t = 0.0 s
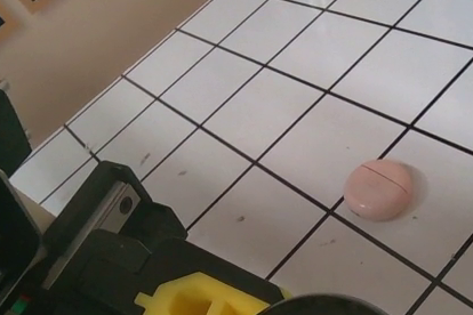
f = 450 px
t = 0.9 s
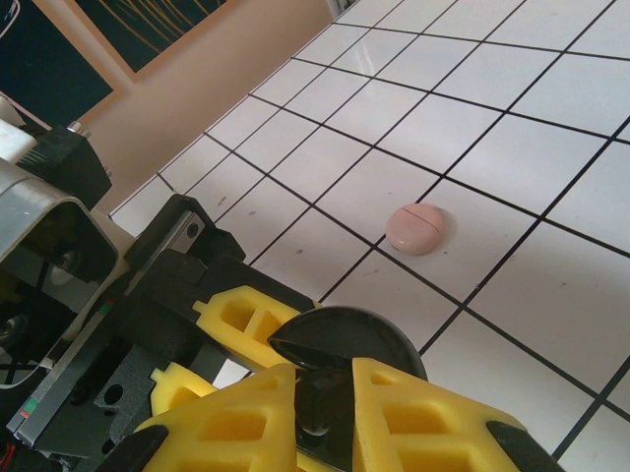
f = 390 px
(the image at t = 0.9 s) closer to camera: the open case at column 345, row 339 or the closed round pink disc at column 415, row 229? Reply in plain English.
It's the open case.
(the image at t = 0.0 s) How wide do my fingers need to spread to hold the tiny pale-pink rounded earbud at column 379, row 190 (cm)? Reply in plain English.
Probably around 5.0 cm.
